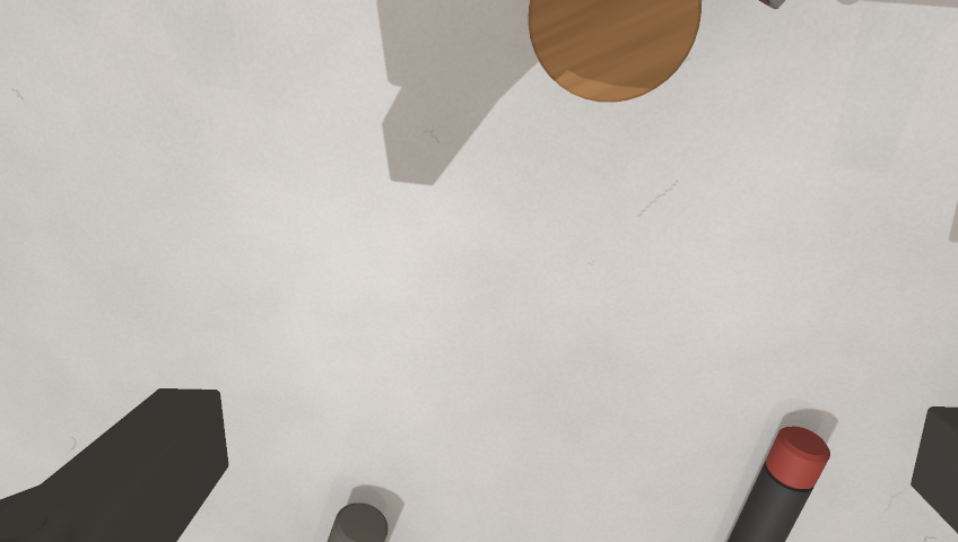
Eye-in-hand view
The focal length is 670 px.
Question: Relative to my fingertips, how far to the side is the cylinder at (612, 43)?
Answer: 0.6 cm to the right, approximately.

Question: To get the cylinder at (612, 43) straight ahead of the gripper, up or down in its camera view?
Answer: Looks like up.

Question: Looking at this frame, should the TCP go left to align with the spot at (905, 134)?
Answer: No

